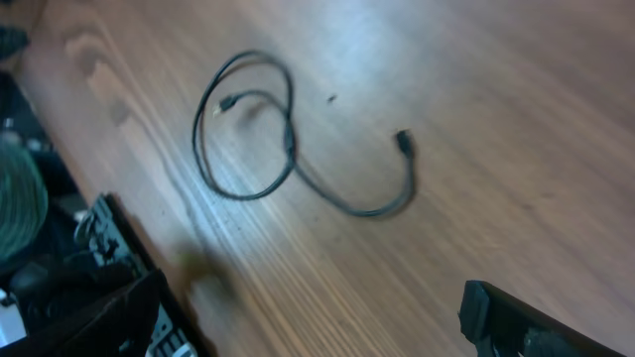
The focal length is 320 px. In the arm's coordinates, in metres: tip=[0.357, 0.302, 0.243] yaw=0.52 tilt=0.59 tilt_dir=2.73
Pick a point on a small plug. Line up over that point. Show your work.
Small plug: at (402, 137)
Going straight down, the gripper lands at: (406, 219)
Error right in the picture ≈ -0.004 m
Error up in the picture ≈ 0.085 m
Picture right, in the arm's axes = (cos(yaw), sin(yaw)) = (cos(0.52), sin(0.52)) = (0.868, 0.497)
Picture up, in the arm's axes = (-sin(yaw), cos(yaw)) = (-0.497, 0.868)
Move = error right · picture right + error up · picture up = -0.004 · (0.868, 0.497) + 0.085 · (-0.497, 0.868) = (-0.046, 0.072) m
Goal = tip + move = (0.357, 0.302) + (-0.046, 0.072) = (0.311, 0.374) m
Length of the move = √((-0.046)² + 0.072²) = 0.085 m
Lined up already (within 0.02 m)? 0.085 ≥ 0.02, so no
